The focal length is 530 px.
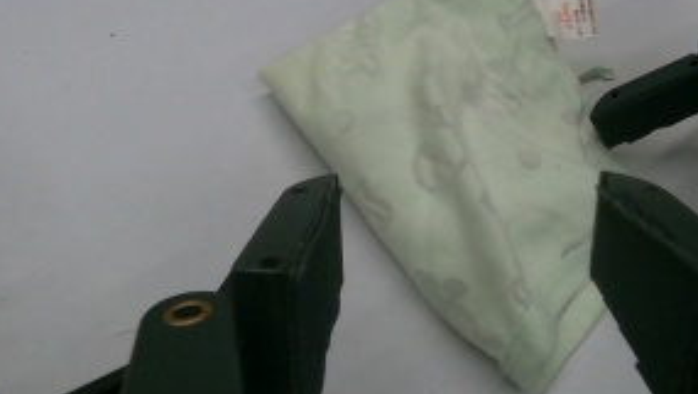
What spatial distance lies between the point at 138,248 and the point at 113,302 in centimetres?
1.8

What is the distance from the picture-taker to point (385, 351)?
15.1cm

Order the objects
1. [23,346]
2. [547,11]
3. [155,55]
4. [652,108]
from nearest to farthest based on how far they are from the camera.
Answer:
[23,346]
[652,108]
[155,55]
[547,11]

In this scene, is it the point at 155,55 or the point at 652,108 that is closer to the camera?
the point at 652,108

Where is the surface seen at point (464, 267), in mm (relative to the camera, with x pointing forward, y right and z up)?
(152, 34, -21)

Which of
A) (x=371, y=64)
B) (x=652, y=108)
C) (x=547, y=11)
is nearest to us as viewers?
(x=652, y=108)

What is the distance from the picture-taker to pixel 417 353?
15.1 cm

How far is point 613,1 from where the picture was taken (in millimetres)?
267

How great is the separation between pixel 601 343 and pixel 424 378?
0.181ft

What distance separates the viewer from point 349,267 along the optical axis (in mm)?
167

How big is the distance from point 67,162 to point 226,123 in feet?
0.173

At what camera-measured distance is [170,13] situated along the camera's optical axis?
9.55 inches

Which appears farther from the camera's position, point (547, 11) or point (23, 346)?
point (547, 11)

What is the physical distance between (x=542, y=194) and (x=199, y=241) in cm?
11.1

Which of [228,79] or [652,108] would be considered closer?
[652,108]

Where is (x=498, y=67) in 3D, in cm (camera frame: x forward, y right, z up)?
(20.6, 6.0, 5.2)

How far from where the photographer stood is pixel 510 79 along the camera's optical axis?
0.203 meters

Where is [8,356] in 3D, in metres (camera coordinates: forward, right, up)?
(0.150, -0.087, -0.041)

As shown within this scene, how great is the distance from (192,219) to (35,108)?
0.078 metres

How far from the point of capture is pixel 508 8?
0.225 meters

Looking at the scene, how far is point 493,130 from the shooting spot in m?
0.184

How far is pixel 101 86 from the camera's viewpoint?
21.2 cm
